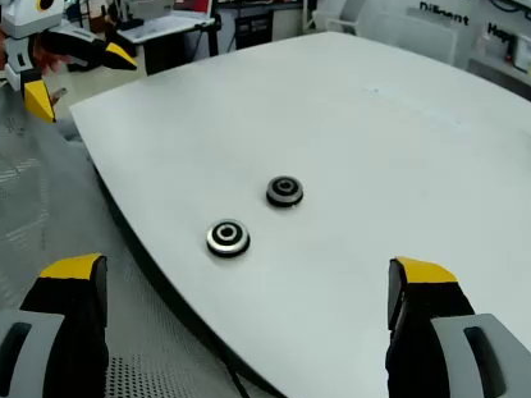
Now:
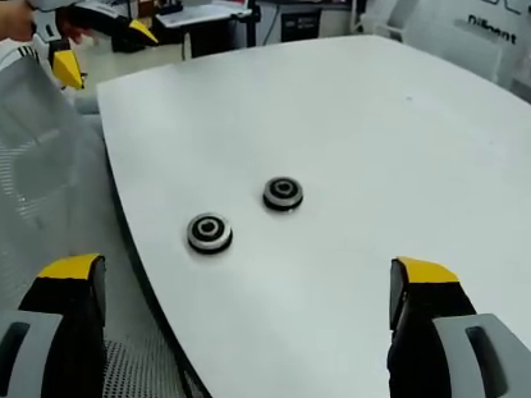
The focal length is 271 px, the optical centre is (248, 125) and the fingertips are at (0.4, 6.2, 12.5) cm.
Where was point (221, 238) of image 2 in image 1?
[240, 242]
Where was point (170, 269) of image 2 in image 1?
[197, 275]
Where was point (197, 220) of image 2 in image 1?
[215, 226]
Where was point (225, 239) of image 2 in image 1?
[244, 243]
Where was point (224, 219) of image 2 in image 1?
[240, 223]
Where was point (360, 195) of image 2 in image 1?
[356, 189]
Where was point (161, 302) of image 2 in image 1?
[194, 308]
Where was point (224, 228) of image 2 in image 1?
[242, 232]
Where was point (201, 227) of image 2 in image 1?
[220, 232]
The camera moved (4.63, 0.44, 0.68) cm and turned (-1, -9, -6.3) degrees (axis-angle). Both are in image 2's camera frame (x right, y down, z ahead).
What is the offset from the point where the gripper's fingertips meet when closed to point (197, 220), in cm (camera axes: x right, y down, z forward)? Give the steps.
Same point in image 1: (215, 226)
Lens distortion: small
Corrected for the turn = (215, 226) rotated by (1, 9, 6.3) degrees = (247, 218)
Parallax in x = 247 − 197 = 50 px
Pixels from centre = 247 − 248 = -1 px
Depth = (focal length × move right − pixels from centre × move ahead) ÷ parallax = (271 × 4.63 − (-1) × 0.68) ÷ 50 = (1254.73 − (-0.68)) ÷ 50 = 1255.41 ÷ 50 = 25.1 cm
Right of the camera ≈ -5.0 cm
Down from the camera ≈ 9.3 cm
From the fingertips = (right, down, depth) − fingertips = (-5.0, 9.3, 25.1) − (0.4, 6.2, 12.5) = (-5.4, 3.1, 12.6) cm
Between the fingers? no
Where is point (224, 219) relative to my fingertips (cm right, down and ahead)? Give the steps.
Same point in image 1: (240, 223)
Lens distortion: small
Corrected for the turn = (240, 223) rotated by (1, 9, 6.3) degrees = (272, 219)
Parallax in x = 272 − 224 = 48 px
Pixels from centre = 272 − 248 = 24 px
Depth = (focal length × move right − pixels from centre × move ahead) ÷ parallax = (271 × 4.63 − 24 × 0.68) ÷ 48 = (1254.73 − 16.32) ÷ 48 = 1238.41 ÷ 48 = 25.8 cm
Right of the camera ≈ -2.4 cm
Down from the camera ≈ 9.4 cm
From the fingertips = (right, down, depth) − fingertips = (-2.4, 9.4, 25.8) − (0.4, 6.2, 12.5) = (-2.8, 3.2, 13.3) cm
Between the fingers? no
